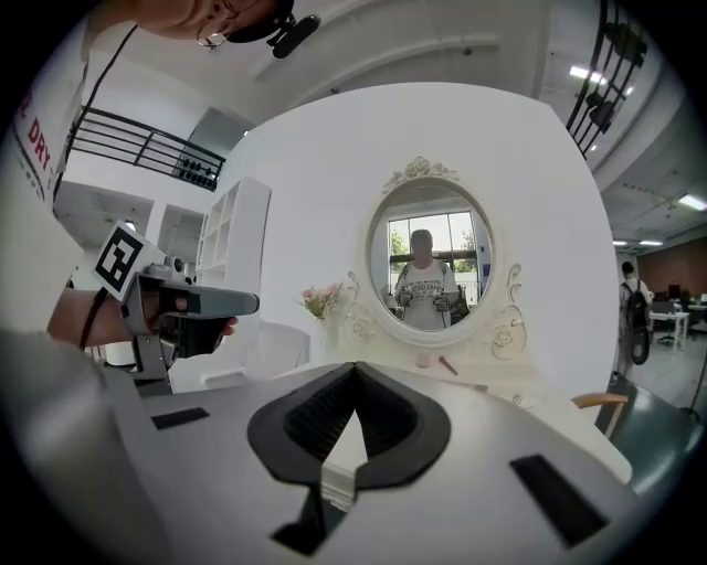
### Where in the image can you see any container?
(422, 360)

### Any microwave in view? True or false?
False

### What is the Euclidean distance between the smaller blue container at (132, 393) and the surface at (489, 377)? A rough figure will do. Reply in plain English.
I can't find the smaller blue container in this picture.

